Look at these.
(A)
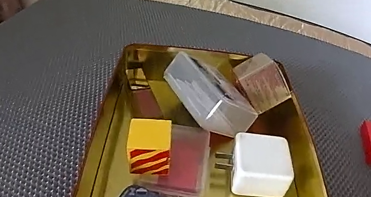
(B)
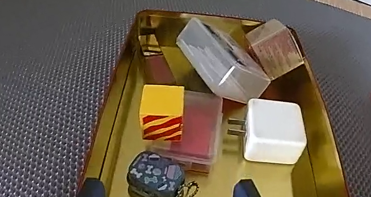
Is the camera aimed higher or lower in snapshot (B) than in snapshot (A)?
Lower
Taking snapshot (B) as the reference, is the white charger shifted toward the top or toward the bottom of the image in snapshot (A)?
Toward the bottom
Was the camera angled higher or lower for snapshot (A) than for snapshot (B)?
Higher
